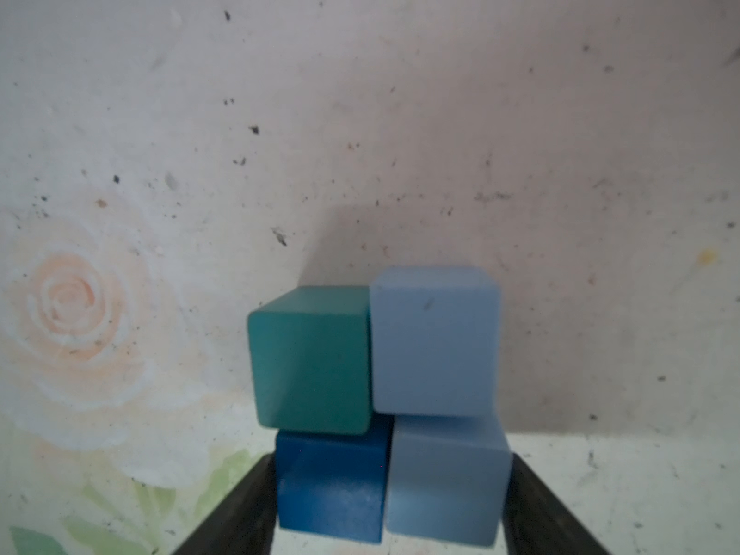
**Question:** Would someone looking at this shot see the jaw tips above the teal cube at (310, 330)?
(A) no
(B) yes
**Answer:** A

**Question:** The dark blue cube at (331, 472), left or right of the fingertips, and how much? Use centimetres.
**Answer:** left: 1.5 centimetres

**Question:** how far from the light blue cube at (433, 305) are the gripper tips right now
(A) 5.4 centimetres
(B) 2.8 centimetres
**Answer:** A

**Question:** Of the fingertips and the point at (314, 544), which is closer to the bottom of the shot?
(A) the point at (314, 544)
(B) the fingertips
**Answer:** A

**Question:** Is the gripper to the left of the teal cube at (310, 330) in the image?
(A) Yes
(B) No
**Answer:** B

